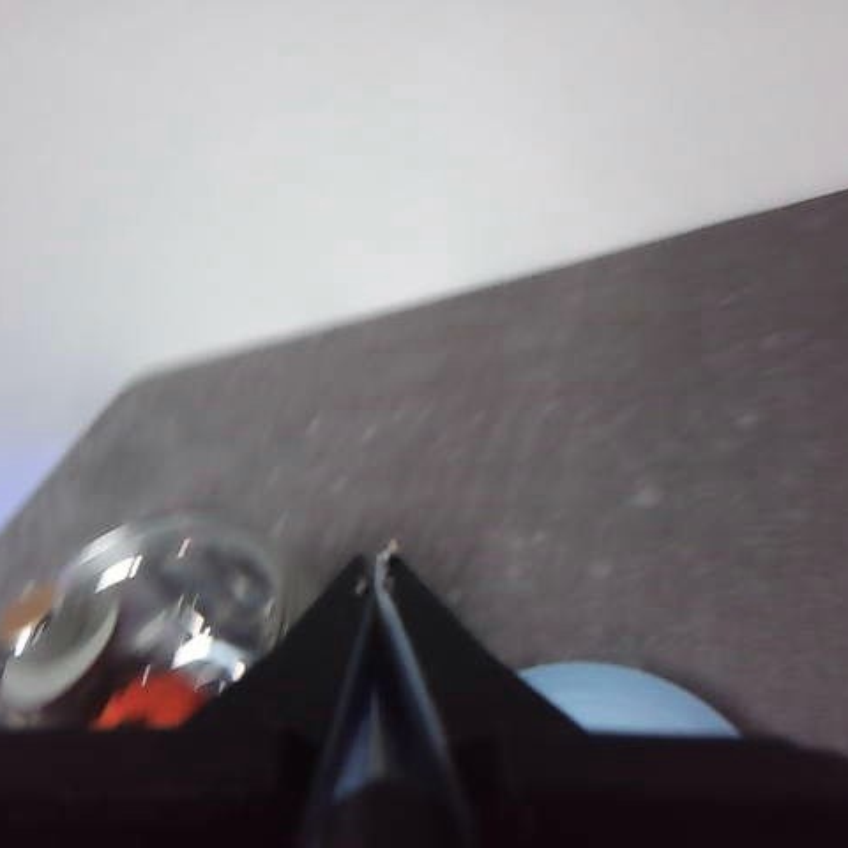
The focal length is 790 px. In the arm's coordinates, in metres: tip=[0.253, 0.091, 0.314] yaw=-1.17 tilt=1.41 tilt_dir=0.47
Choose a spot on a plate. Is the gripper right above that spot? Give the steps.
Plate: pixel (626, 702)
Going straight down, the gripper lands: below the image
Error right in the image ≈ 0.020 m
Error up in the image ≈ 0.174 m
Image right, in the arm's axes = (cos(yaw), sin(yaw)) = (cos(-1.17), sin(-1.17)) = (0.390, -0.921)
Image up, in the arm's axes = (-sin(yaw), cos(yaw)) = (0.921, 0.390)
Move = error right × image right + error up × image up = 0.020 × (0.390, -0.921) + 0.174 × (0.921, 0.390) = (0.168, 0.049) m
New position = tip + move = (0.253, 0.091) + (0.168, 0.049) = (0.421, 0.140) m
Length of the move = √(0.168² + 0.049²) = 0.175 m
Lined up (within 0.02 m)? 0.175 ≥ 0.02, so no
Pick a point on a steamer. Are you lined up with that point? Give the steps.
Steamer: pixel (135, 626)
Going straight down, the gripper lands: below the image
Error right in the image ≈ -0.262 m
Error up in the image ≈ 0.275 m
Image right, in the arm's axes = (cos(yaw), sin(yaw)) = (cos(-1.17), sin(-1.17)) = (0.390, -0.921)
Image up, in the arm's axes = (-sin(yaw), cos(yaw)) = (0.921, 0.390)
Move = error right × image right + error up × image up = -0.262 × (0.390, -0.921) + 0.275 × (0.921, 0.390) = (0.151, 0.349) m
New position = tip + move = (0.253, 0.091) + (0.151, 0.349) = (0.404, 0.440) m
Length of the move = √(0.151² + 0.349²) = 0.380 m
Lined up (within 0.02 m)? 0.380 ≥ 0.02, so no
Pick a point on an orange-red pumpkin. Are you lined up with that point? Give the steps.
Orange-red pumpkin: pixel (145, 709)
Going straight down, the gripper lands: below the image
Error right in the image ≈ -0.224 m
Error up in the image ≈ 0.191 m
Image right, in the arm's axes = (cos(yaw), sin(yaw)) = (cos(-1.17), sin(-1.17)) = (0.390, -0.921)
Image up, in the arm's axes = (-sin(yaw), cos(yaw)) = (0.921, 0.390)
Move = error right × image right + error up × image up = -0.224 × (0.390, -0.921) + 0.191 × (0.921, 0.390) = (0.089, 0.281) m
New position = tip + move = (0.253, 0.091) + (0.089, 0.281) = (0.342, 0.372) m
Length of the move = √(0.089² + 0.281²) = 0.295 m
Lined up (within 0.02 m)? 0.295 ≥ 0.02, so no
